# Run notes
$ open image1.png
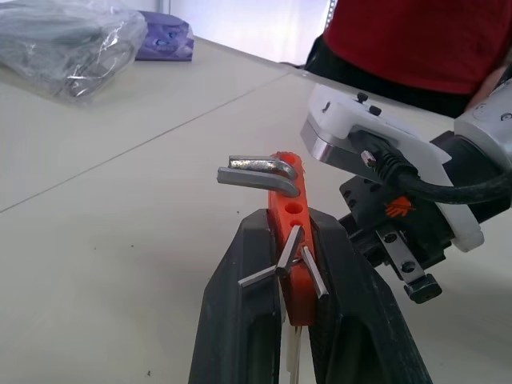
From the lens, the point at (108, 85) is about 41.8 centimetres away.
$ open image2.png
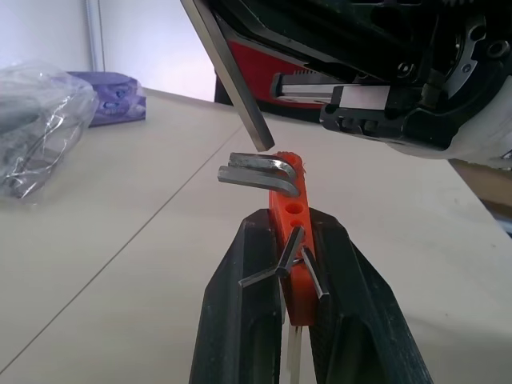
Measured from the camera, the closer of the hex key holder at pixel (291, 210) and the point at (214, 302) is the point at (214, 302).
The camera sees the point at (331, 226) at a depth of 8.0 centimetres.
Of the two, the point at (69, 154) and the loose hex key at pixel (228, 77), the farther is the point at (69, 154).
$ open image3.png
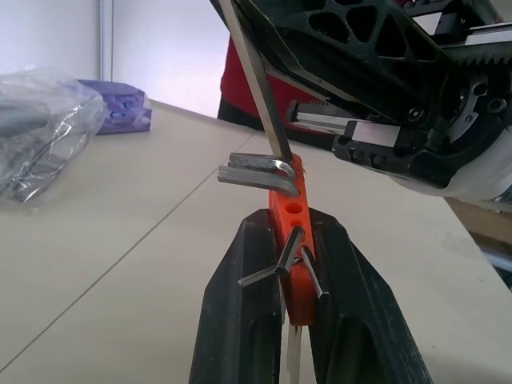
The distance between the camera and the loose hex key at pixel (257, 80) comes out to 7.9 centimetres.
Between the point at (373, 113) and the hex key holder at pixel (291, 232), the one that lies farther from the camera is the point at (373, 113).
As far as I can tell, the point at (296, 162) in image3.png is 9.6 centimetres from the camera.
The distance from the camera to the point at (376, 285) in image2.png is 6.6 centimetres.
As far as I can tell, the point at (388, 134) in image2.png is 9.4 centimetres from the camera.
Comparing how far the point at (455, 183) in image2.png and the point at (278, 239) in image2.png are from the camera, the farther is the point at (455, 183) in image2.png.
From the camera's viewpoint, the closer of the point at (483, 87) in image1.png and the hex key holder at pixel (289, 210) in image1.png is the hex key holder at pixel (289, 210) in image1.png.
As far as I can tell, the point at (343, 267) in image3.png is 6.7 centimetres from the camera.
